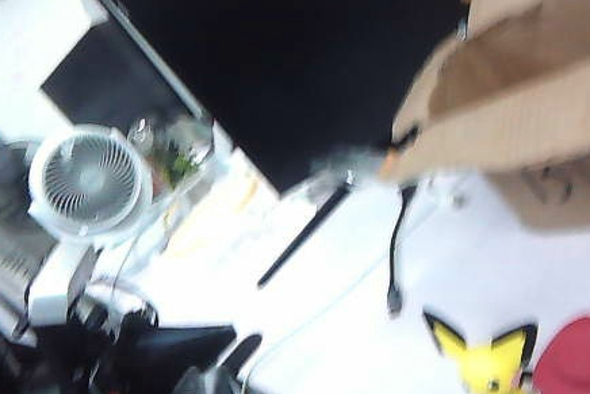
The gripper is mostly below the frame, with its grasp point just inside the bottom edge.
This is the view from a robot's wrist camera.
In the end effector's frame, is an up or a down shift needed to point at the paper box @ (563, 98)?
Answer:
Down
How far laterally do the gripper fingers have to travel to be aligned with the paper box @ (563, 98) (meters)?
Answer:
Right 0.168 meters
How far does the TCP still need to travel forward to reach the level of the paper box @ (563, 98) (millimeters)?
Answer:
246 millimeters
